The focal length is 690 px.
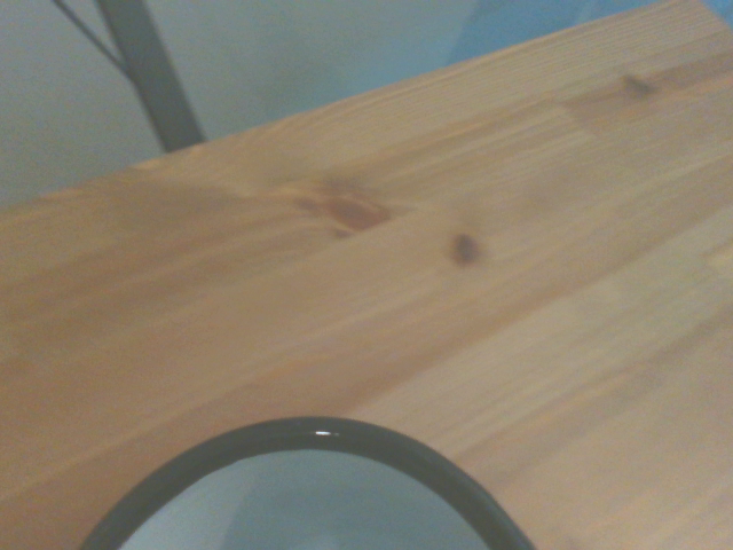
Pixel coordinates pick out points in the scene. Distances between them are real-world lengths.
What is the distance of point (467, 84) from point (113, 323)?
0.857ft

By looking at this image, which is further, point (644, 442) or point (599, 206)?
point (599, 206)

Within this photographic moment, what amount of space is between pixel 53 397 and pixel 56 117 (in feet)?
1.437

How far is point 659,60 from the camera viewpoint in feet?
1.554

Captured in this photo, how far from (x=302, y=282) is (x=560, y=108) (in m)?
0.209

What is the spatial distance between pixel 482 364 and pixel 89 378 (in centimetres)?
18.2

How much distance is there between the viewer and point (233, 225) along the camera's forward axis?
369 mm

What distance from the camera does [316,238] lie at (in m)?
0.369

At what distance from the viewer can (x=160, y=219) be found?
0.366 m

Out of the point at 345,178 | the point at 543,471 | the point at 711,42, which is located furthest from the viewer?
the point at 711,42

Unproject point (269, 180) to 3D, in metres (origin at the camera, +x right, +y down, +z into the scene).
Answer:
(-0.052, -0.058, 0.387)

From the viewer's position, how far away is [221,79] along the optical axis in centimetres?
71.9

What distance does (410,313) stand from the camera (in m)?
0.346

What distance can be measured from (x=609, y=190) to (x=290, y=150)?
7.33 inches

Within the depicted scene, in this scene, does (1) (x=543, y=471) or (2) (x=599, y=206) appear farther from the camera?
(2) (x=599, y=206)

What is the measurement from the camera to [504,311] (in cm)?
35.2

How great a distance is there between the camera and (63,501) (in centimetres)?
28.6

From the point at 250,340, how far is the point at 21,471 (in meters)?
0.110

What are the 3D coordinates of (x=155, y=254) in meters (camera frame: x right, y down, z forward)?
(-0.106, -0.014, 0.354)

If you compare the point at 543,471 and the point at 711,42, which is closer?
the point at 543,471

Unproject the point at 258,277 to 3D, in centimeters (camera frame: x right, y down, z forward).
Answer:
(-5.3, -0.3, 35.3)

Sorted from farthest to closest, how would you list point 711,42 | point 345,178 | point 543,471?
1. point 711,42
2. point 345,178
3. point 543,471

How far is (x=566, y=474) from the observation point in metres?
0.309
